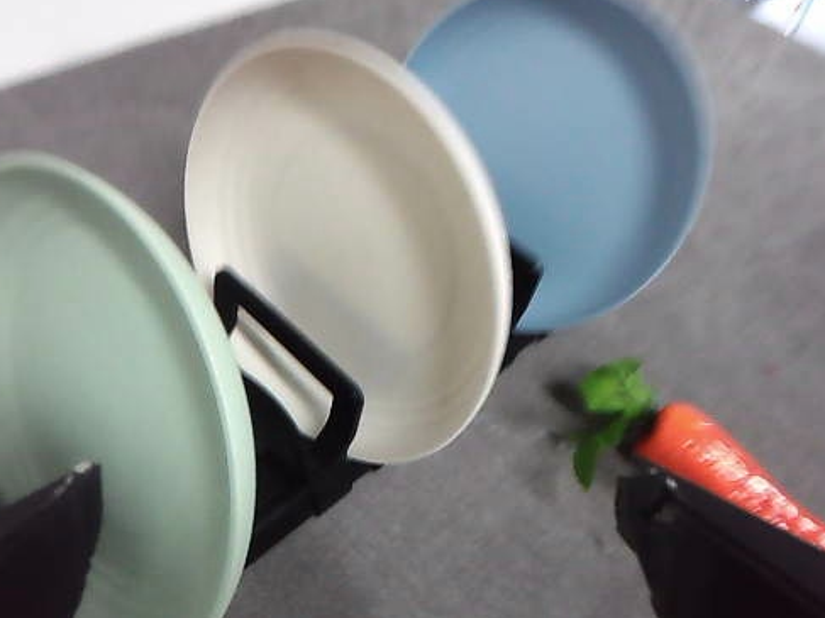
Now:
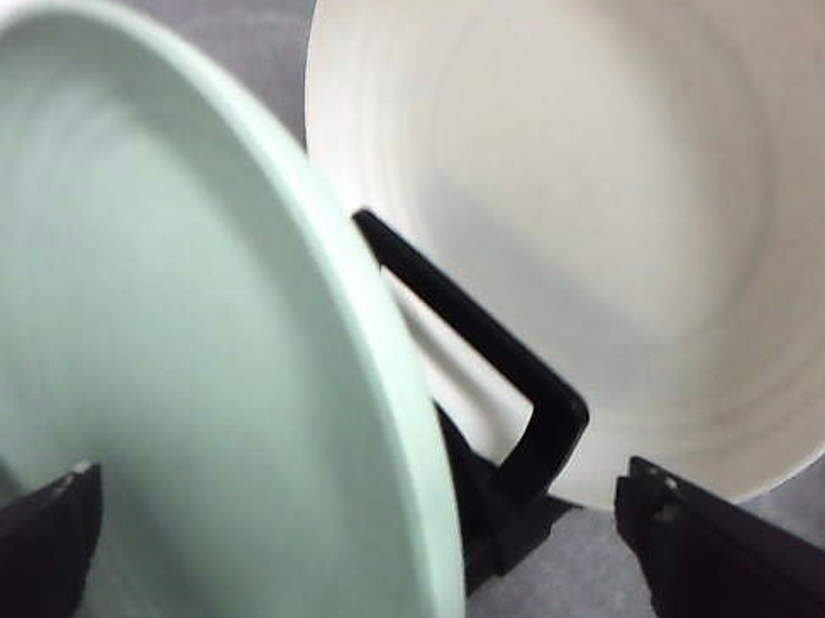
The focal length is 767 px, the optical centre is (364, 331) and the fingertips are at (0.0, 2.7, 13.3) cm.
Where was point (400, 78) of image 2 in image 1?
[250, 183]
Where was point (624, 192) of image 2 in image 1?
[384, 261]
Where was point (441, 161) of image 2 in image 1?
[279, 236]
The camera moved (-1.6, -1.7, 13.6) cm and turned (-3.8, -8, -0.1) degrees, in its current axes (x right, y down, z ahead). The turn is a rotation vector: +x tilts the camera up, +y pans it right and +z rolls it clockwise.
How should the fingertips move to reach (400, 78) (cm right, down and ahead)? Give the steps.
Match in image 1: (250, 183)
Lens distortion: small
Without the rotation = (250, 183) rotated by (3.8, 8, 0.1) degrees = (357, 131)
Parallax in y = 131 - 78 = 53 px
Pixels from centre = 131 - 331 = -200 px
Depth = (focal length * move down - pixels from centre * move ahead) / parallax = (767 * (-1.7) - (-200) * 13.6) / 53 = (-1303.9 - (-2720)) / 53 = 1416.1 / 53 = 26.7 cm
Right of the camera = (x - centre x) * depth / focal length = (400 - 364) * 26.7 / 767 = 1.3 cm
Down from the camera = (y - centre y) * depth / focal length = (78 - 331) * 26.7 / 767 = -8.8 cm
Offset = (right, down, depth) - fingertips = (1.3, -8.8, 26.7) - (0.0, 2.7, 13.3) = (1.3, -11.5, 13.4) cm
Between the fingers? no
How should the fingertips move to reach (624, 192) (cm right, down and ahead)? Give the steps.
Match in image 1: (384, 261)
Lens distortion: small
Without the rotation = (384, 261) rotated by (3.8, 8, 0.1) degrees = (493, 208)
Parallax in x = 493 - 624 = -131 px
Pixels from centre = 493 - 364 = 129 px
Depth = (focal length * move right - pixels from centre * move ahead) / parallax = (767 * (-1.6) - 129 * 13.6) / (-131) = (-1227.2 - 1754.4) / (-131) = -2981.6 / (-131) = 22.8 cm
Right of the camera = (x - centre x) * depth / focal length = (624 - 364) * 22.8 / 767 = 7.7 cm
Down from the camera = (y - centre y) * depth / focal length = (192 - 331) * 22.8 / 767 = -4.1 cm
Offset = (right, down, depth) - fingertips = (7.7, -4.1, 22.8) - (0.0, 2.7, 13.3) = (7.7, -6.8, 9.5) cm
Between the fingers? no
